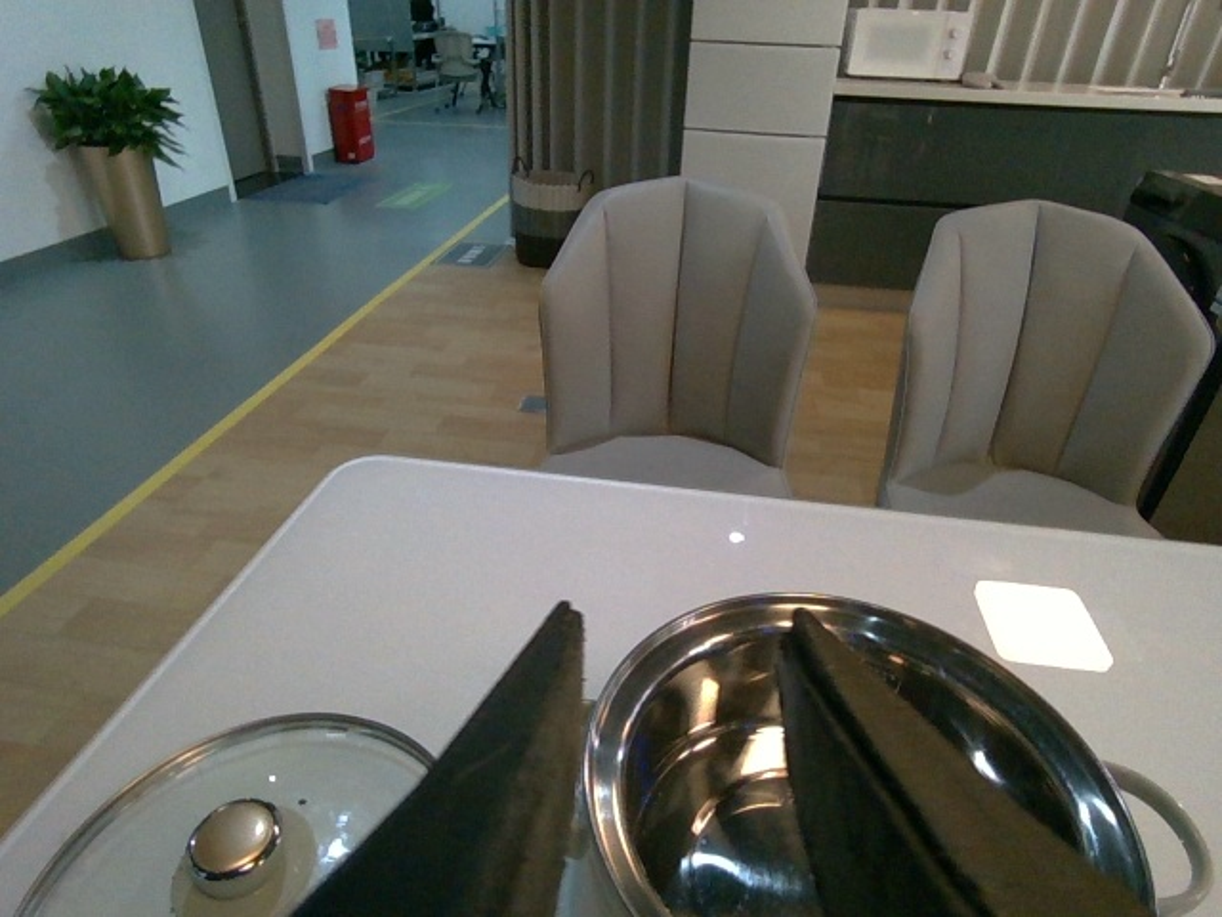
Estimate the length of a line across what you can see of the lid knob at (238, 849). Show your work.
Physical size ~ 4.2 cm
Endpoints: (188, 849), (275, 849)
Size in pixels = 275 - 188 = 87 px
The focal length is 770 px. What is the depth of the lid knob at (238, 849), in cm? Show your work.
Depth = focal length * physical size / size in pixels = 770 * 4.2 / 87 = 37.2 cm
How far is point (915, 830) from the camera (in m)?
0.065
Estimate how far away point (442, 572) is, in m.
0.687
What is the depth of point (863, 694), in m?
0.081
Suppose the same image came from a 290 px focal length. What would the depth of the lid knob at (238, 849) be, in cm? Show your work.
Depth = focal length * physical size / size in pixels = 290 * 4.2 / 87 = 14.0 cm
